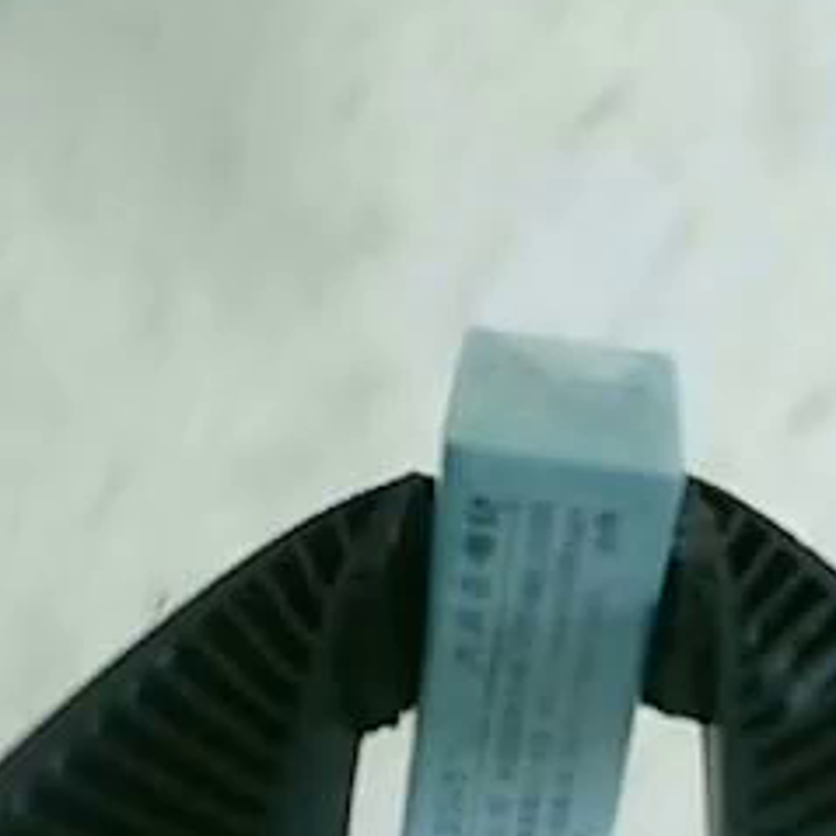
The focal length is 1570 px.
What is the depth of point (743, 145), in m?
0.24
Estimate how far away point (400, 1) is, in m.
0.22
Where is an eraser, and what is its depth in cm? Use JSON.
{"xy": [536, 676], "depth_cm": 12.3}
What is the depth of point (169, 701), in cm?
10.2
